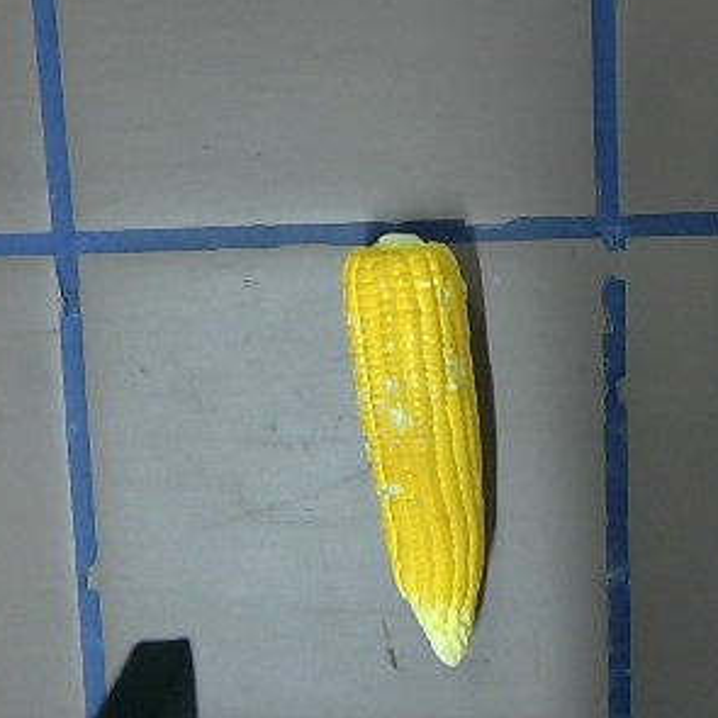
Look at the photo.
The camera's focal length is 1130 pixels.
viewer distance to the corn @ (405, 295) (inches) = 18
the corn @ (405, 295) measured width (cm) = 5
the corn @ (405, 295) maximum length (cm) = 18
